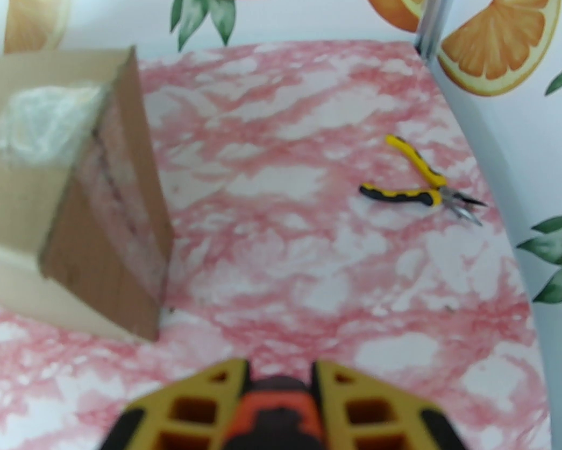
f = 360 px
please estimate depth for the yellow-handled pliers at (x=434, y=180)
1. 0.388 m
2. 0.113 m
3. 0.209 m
1. 0.388 m
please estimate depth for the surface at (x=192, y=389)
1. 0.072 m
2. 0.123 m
1. 0.072 m
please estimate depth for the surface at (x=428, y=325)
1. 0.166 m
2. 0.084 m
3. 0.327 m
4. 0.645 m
3. 0.327 m
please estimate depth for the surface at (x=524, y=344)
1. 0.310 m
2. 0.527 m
1. 0.310 m
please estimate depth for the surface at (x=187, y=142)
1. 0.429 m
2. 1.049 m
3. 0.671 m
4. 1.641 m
1. 0.429 m
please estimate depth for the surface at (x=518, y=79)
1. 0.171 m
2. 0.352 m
2. 0.352 m
